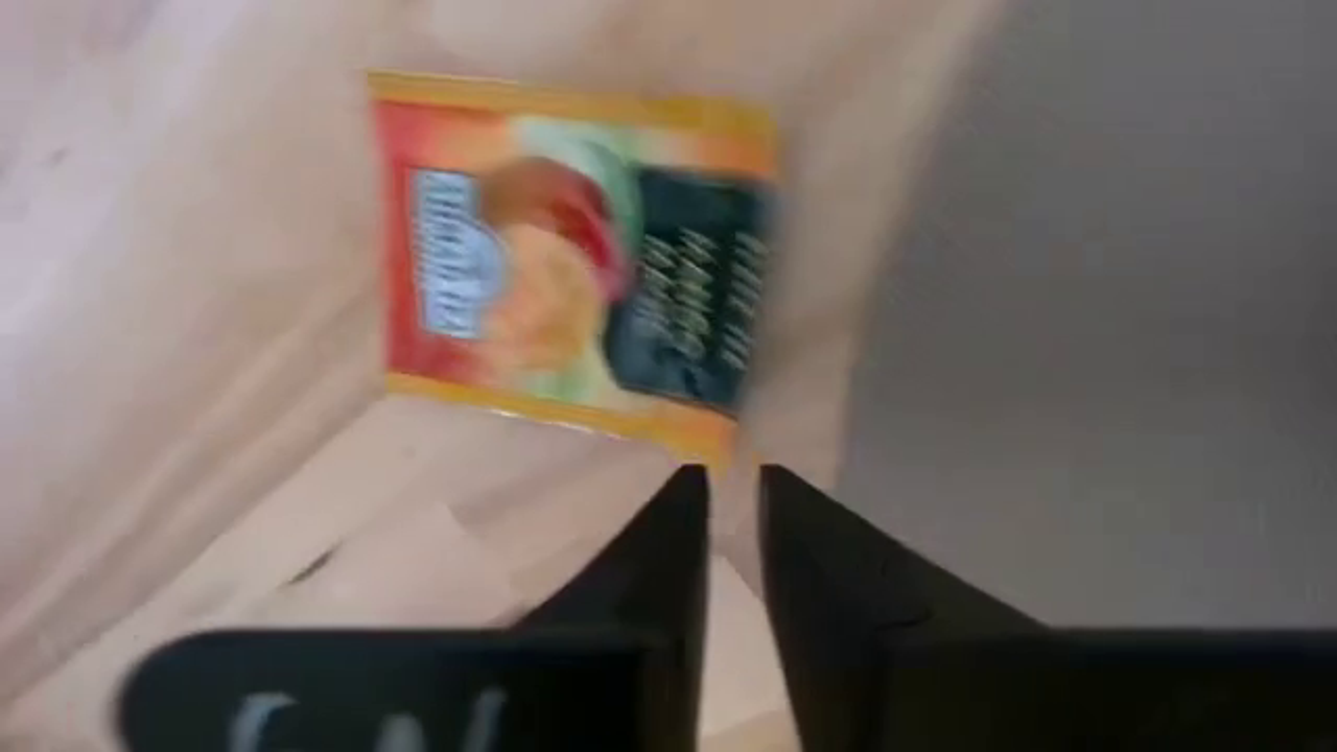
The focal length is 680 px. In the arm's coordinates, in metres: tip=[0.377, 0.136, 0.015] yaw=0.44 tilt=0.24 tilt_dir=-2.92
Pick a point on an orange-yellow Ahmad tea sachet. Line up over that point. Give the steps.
Orange-yellow Ahmad tea sachet: at (577, 205)
Going straight down, the gripper lands at: (755, 442)
Error right in the image: about -0.033 m
Error up in the image: about 0.044 m
Image right, in the arm's axes = (cos(yaw), sin(yaw)) = (cos(0.44), sin(0.44)) = (0.905, 0.426)
Image up, in the arm's axes = (-sin(yaw), cos(yaw)) = (-0.426, 0.905)
Move = error right * image right + error up * image up = -0.033 * (0.905, 0.426) + 0.044 * (-0.426, 0.905) = (-0.049, 0.026) m
New position = tip + move = (0.377, 0.136) + (-0.049, 0.026) = (0.328, 0.162) m
Distance to move = sqrt((-0.049)^2 + 0.026^2) = 0.055 m
Already lined up (within 0.02 m)? 0.055 >= 0.02, so no
